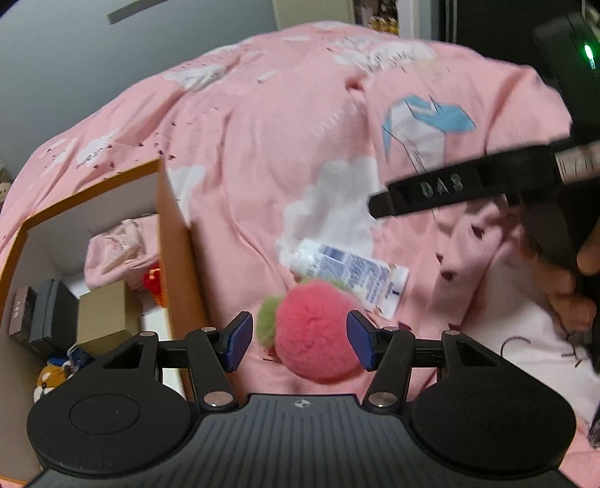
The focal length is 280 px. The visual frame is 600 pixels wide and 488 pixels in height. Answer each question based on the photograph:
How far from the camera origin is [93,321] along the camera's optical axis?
0.196 metres

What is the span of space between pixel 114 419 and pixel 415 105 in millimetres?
348

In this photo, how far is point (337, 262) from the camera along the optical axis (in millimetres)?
277

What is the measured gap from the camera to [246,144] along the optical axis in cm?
37.3

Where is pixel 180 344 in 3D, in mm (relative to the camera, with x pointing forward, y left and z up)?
(92, 44, -35)

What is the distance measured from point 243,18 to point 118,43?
0.936 m

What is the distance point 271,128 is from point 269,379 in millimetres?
314

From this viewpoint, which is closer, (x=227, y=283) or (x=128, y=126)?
(x=227, y=283)

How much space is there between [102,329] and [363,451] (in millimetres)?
239

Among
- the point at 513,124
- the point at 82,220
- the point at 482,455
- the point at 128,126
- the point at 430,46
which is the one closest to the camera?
the point at 482,455

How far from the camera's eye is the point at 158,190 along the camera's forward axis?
0.218 m

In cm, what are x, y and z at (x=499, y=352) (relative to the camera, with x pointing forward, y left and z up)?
(13.4, -12.3, -6.4)

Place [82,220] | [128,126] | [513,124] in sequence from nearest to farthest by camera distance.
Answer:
[513,124] < [82,220] < [128,126]

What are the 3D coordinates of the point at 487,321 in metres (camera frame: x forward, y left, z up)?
(0.153, -0.124, -0.048)

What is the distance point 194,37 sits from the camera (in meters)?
1.459

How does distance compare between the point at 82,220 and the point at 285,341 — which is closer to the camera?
the point at 285,341

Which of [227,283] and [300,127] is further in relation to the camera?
[300,127]

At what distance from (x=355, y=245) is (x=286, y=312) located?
126mm

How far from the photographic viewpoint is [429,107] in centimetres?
26.0

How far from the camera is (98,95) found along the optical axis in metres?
1.325

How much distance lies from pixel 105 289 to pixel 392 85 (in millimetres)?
393

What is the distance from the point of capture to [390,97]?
0.289m

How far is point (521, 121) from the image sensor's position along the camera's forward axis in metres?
0.184
